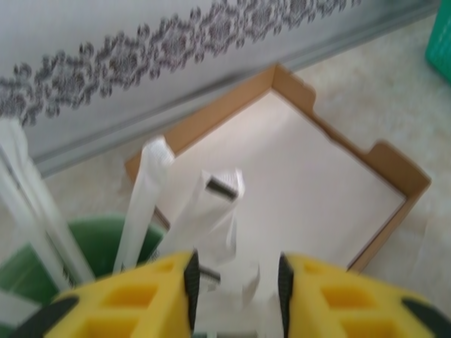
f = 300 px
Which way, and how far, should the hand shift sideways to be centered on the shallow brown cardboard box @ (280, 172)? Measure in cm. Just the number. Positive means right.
+4.4
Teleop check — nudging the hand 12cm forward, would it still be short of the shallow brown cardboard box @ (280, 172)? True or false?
true
